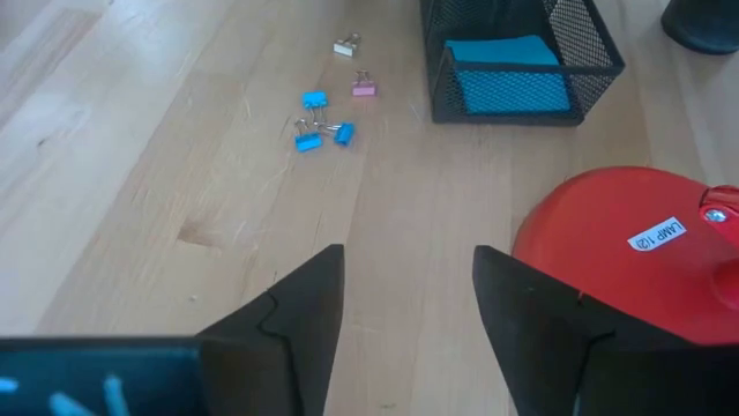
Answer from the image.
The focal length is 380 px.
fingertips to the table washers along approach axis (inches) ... Not found.
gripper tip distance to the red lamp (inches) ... 5.7
